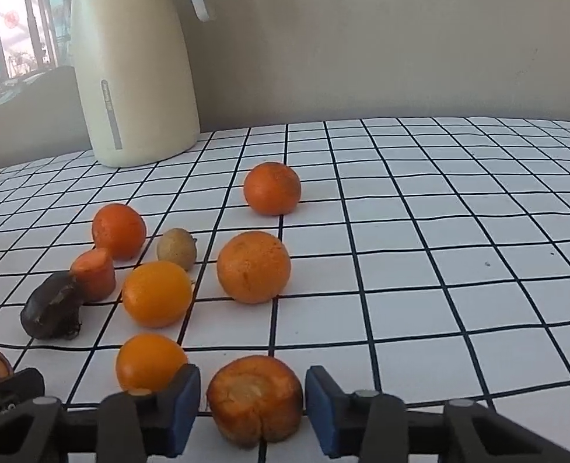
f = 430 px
The actual distance between the spot at pixel (x=132, y=90) and the spot at pixel (x=112, y=84) is close to 0.9 inches.
Comparing how far the spot at pixel (x=132, y=90) and the spot at pixel (x=216, y=341) are from the camera, the nearer is the spot at pixel (x=216, y=341).
Comparing the spot at pixel (x=112, y=84) and the spot at pixel (x=182, y=325), the smaller distance from the camera belongs to the spot at pixel (x=182, y=325).
The camera sees the spot at pixel (x=181, y=93) at a depth of 17.9 inches.
The distance between the camera and the spot at pixel (x=402, y=251) comes out to 10.4 inches.
The spot at pixel (x=93, y=3) is at a depth of 14.9 inches.
